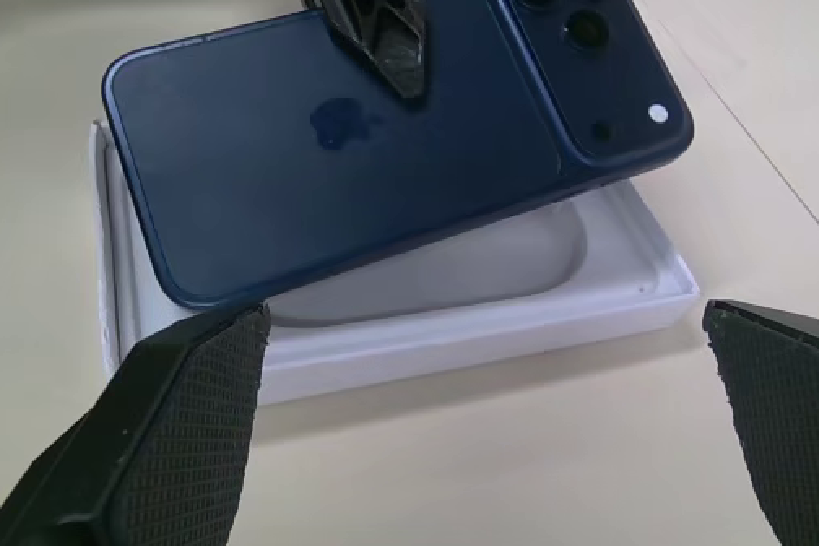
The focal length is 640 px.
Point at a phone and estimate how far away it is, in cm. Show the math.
Pixel: (280, 169)
Opposite edges: (133, 195), (649, 39)
Span in the image = √((649 - 133)² + (195 - 39)²) = 539 px
Real span ≈ 14.7 cm
Depth = focal length · real span / span in the image = 640 · 14.7 / 539 = 17.5 cm
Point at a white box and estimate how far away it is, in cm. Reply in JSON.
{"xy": [582, 270], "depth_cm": 20.5}
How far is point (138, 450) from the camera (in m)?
0.062
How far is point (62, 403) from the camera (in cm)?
15.4
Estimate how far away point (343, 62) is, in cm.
16.8
